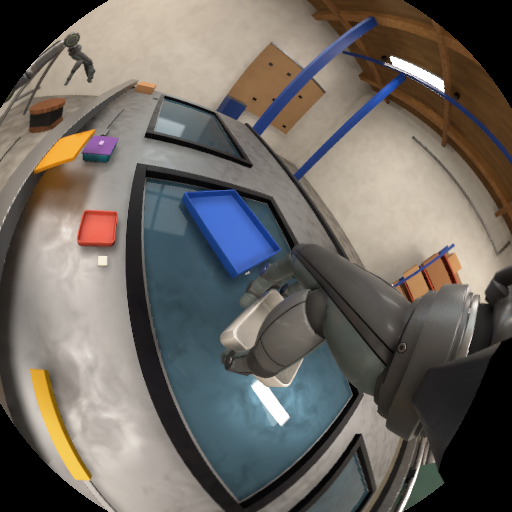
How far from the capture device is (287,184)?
1.167m

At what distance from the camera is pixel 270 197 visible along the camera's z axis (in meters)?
0.789

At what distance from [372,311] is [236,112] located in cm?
497.1

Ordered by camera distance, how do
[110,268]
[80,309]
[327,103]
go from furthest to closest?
[327,103]
[110,268]
[80,309]

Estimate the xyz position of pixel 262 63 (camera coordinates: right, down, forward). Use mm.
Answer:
(160, -4725, 2514)

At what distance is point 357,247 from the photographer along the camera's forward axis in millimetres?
4668

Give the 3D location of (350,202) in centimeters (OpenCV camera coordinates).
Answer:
(290.8, -164.7, 478.1)

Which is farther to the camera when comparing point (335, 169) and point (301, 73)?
point (335, 169)

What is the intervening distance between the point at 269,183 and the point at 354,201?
4885 mm

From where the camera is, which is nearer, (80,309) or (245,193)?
(80,309)

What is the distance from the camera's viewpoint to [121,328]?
22.9cm

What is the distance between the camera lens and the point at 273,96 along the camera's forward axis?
3.502m

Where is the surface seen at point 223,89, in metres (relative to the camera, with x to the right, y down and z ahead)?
(-0.823, -4.217, 3.053)

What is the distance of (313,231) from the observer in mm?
956

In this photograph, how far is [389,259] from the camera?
392.9 cm

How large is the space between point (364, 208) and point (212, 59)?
18.755 feet

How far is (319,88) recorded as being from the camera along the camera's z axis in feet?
11.164

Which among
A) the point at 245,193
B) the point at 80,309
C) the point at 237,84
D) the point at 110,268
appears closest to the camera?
the point at 80,309

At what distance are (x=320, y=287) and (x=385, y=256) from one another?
529.4cm

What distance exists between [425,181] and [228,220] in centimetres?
557.7

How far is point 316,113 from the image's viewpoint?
4.371m

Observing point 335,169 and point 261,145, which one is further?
point 335,169

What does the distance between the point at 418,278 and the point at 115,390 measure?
410.6cm
